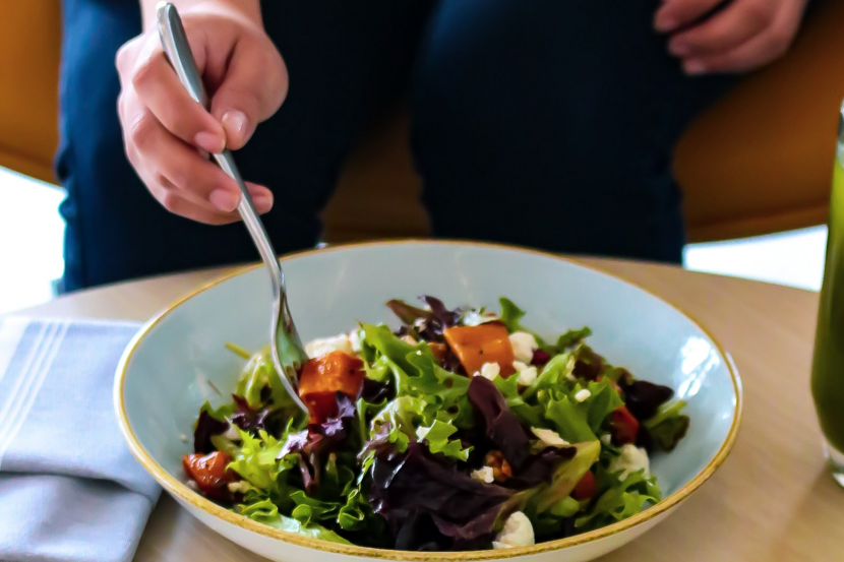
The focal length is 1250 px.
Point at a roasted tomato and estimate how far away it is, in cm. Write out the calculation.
Position in the image: (329, 382)
Edge pixels: (308, 408), (354, 356)
Apparent span = √((354 − 308)² + (408 − 356)²) = 69 px
True span ≈ 3.1 cm
Distance = focal length × true span ÷ apparent span = 1250 × 3.1 ÷ 69 = 56.2 cm
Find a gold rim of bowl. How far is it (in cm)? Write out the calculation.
Position in the image: (404, 554)
Edge pixels: (119, 422), (724, 457)
Apparent span = √((724 − 119)² + (457 − 422)²) = 606 px
True span ≈ 22.6 cm
Distance = focal length × true span ÷ apparent span = 1250 × 22.6 ÷ 606 = 46.6 cm
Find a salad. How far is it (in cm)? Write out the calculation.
Position in the image: (439, 435)
Edge pixels: (195, 443), (687, 427)
Apparent span = √((687 − 195)² + (443 − 427)²) = 492 px
True span ≈ 20.2 cm
Distance = focal length × true span ÷ apparent span = 1250 × 20.2 ÷ 492 = 51.3 cm
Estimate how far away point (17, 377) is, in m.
0.581
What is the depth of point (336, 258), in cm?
67.6
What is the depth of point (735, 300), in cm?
67.7
